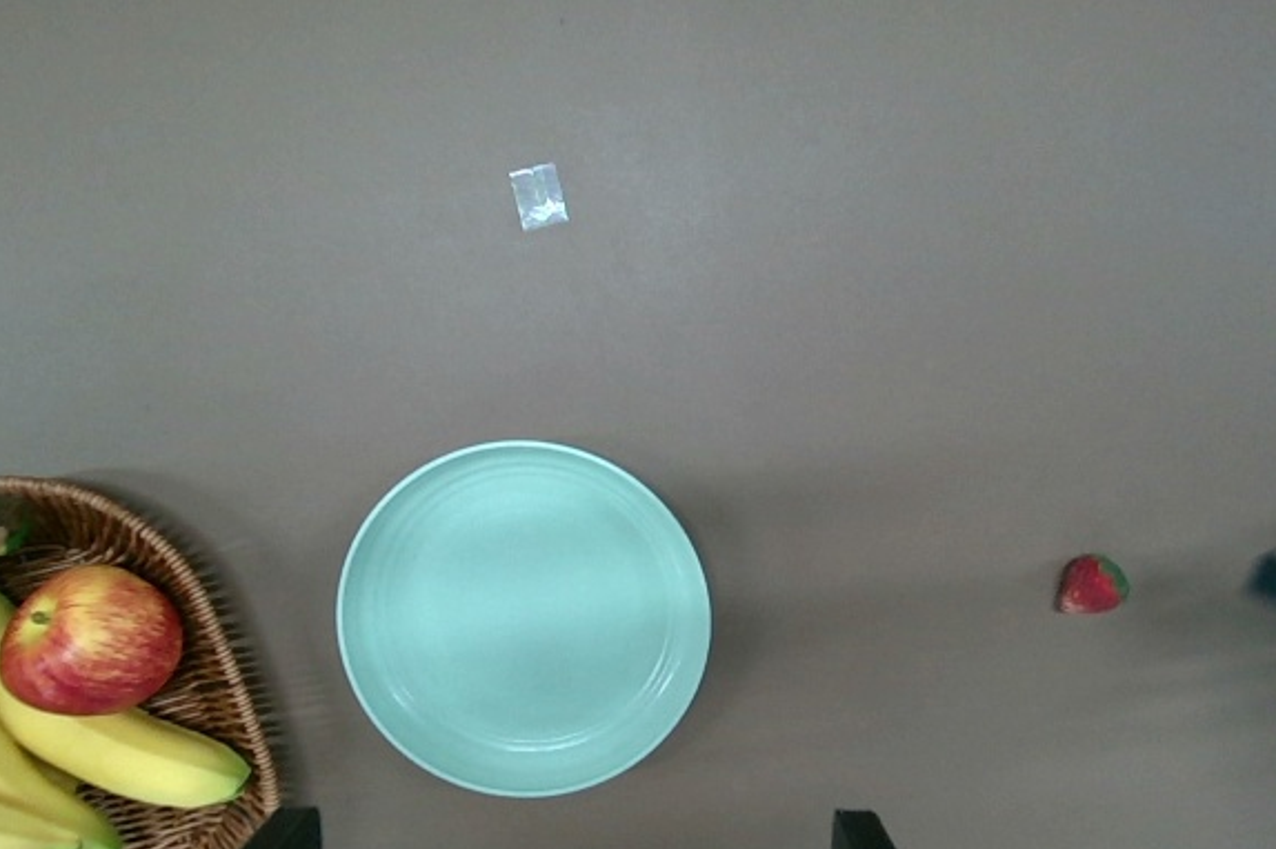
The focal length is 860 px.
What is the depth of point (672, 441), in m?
0.467
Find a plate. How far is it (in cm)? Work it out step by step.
Location: (525, 618)
Endpoints: (336, 618), (710, 618)
Size in pixels = 710 - 336 = 374 px
Actual size ≈ 19.9 cm
Distance from the camera = focal length * actual size / size in pixels = 860 * 19.9 / 374 = 45.8 cm
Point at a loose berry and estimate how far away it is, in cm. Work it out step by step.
Location: (1092, 587)
Endpoints: (1092, 554), (1092, 614)
Size in pixels = 614 - 554 = 60 px
Actual size ≈ 3.3 cm
Distance from the camera = focal length * actual size / size in pixels = 860 * 3.3 / 60 = 47.3 cm
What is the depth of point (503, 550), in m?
0.472
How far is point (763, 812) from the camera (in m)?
0.507
